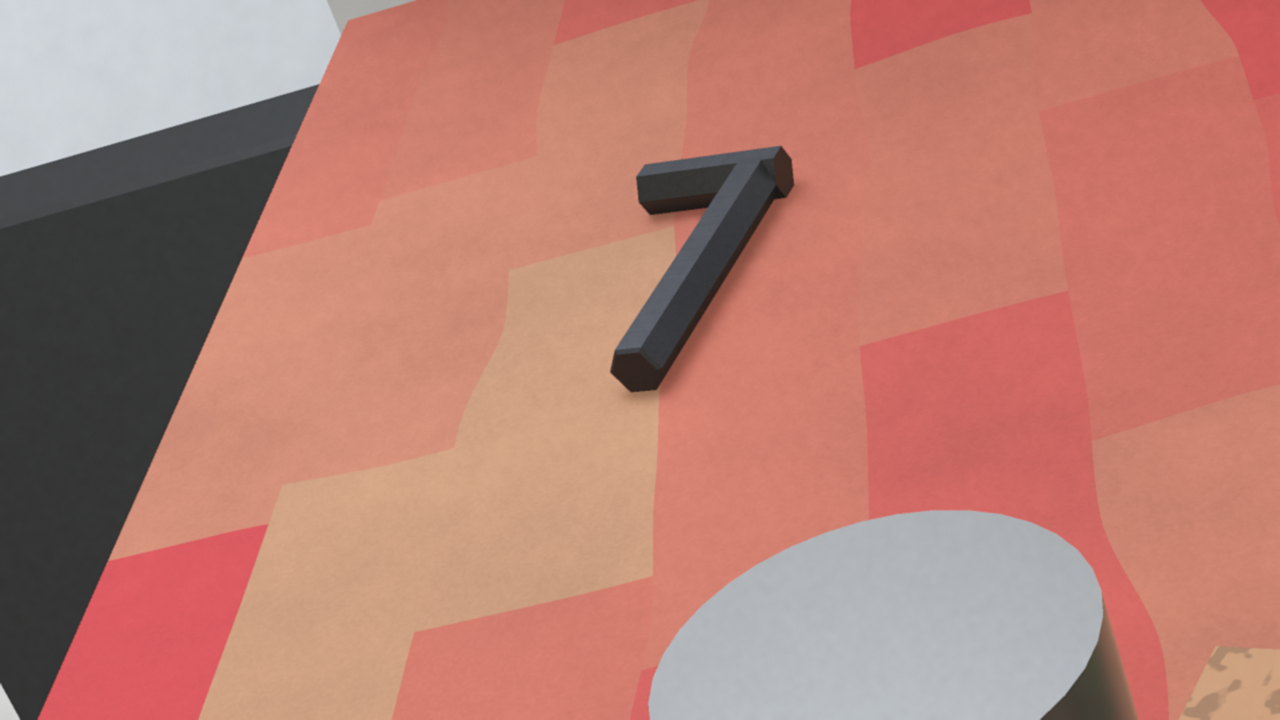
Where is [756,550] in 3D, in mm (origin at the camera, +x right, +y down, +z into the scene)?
(16, 27, 354)

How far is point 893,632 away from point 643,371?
20.3cm

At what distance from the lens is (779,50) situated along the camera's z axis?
515 millimetres

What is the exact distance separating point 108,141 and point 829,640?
2726mm

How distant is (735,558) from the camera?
35.4cm

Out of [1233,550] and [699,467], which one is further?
[699,467]

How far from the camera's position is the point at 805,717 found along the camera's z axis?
0.20m

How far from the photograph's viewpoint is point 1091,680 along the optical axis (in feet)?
0.63

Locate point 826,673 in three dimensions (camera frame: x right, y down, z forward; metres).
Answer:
(0.015, 0.025, 0.200)

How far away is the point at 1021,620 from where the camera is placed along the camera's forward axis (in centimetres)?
19.8

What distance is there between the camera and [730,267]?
0.43 meters

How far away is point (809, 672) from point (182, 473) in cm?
25.2

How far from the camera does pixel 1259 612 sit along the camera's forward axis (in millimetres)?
306

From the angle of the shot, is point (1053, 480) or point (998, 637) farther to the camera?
point (1053, 480)

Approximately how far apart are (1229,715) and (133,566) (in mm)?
268

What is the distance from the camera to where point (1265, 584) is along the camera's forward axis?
0.31 meters

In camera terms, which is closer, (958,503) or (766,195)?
(958,503)
